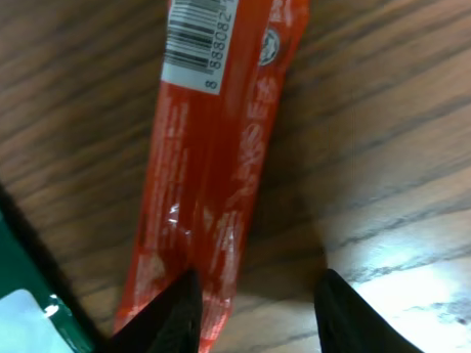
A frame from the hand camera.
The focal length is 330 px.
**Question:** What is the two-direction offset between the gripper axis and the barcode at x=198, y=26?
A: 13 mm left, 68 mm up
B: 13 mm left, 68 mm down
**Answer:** A: 13 mm left, 68 mm up

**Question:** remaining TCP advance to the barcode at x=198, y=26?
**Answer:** 18 mm.

